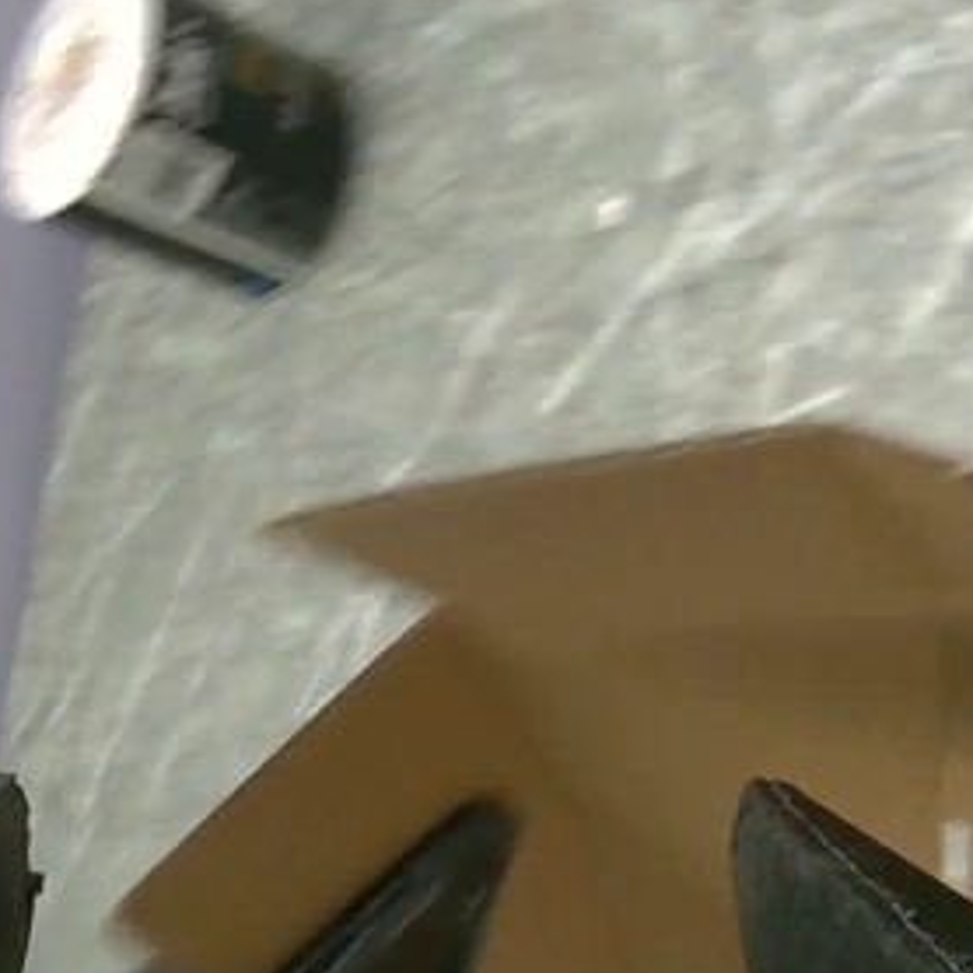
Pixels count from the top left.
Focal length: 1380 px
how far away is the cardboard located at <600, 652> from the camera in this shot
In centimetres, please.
19.5 cm
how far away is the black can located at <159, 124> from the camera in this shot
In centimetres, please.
48.4 cm
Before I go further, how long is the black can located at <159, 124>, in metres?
0.133 m
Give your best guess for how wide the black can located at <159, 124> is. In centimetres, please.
8.9 cm
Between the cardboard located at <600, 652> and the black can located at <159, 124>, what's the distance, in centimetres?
36.3 cm
